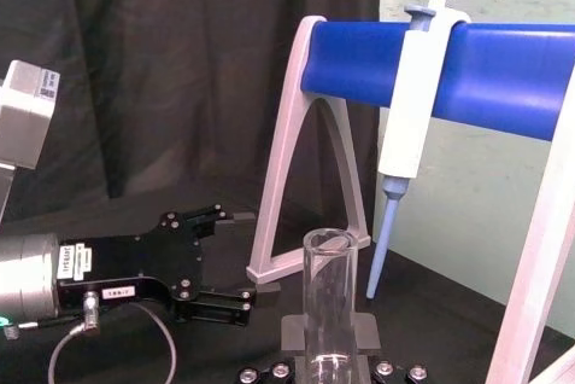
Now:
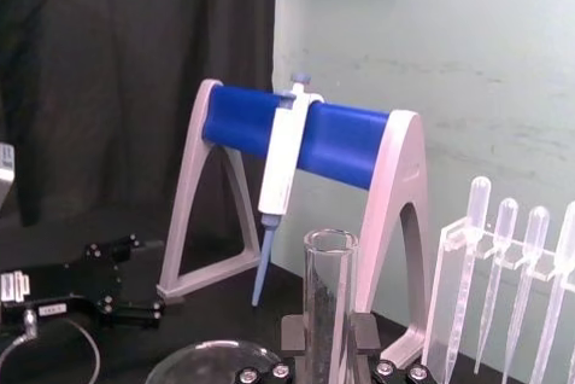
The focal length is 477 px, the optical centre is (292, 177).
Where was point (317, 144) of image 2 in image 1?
[463, 80]
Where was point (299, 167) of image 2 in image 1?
[435, 114]
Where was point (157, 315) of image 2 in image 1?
[246, 306]
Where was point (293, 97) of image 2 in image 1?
[431, 13]
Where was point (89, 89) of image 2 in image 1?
[176, 49]
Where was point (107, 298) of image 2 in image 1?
[185, 282]
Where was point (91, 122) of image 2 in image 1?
[177, 86]
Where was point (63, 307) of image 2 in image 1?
[131, 290]
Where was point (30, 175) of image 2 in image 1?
[116, 144]
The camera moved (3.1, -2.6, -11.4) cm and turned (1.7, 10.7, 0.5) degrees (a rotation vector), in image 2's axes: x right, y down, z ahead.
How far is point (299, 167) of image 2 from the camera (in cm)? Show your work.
In image 1: (435, 114)
Lens distortion: small
Without the rotation = (435, 114) rotated by (-1.7, -10.7, -0.5) degrees = (341, 130)
Disparity in x = 341 − 299 = 42 px
Pixels from centre = 341 − 292 = 49 px
Depth = (focal length × move right − pixels from centre × move ahead) / disparity = (477 × 3.1 − 49 × (-11.4)) / 42 = (1478.7 − (-558.6)) / 42 = 2037.3 / 42 = 48.5 cm
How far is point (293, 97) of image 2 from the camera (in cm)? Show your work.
In image 1: (431, 13)
Lens distortion: small
Without the rotation = (431, 13) rotated by (-1.7, -10.7, -0.5) degrees = (336, 33)
Disparity in y = 33 − 97 = -64 px
Pixels from centre = 33 − 177 = -144 px
Depth = (focal length × move down − pixels from centre × move ahead) / disparity = (477 × (-2.6) − (-144) × (-11.4)) / (-64) = (-1240.2 − 1641.6) / (-64) = -2881.8 / (-64) = 45.0 cm
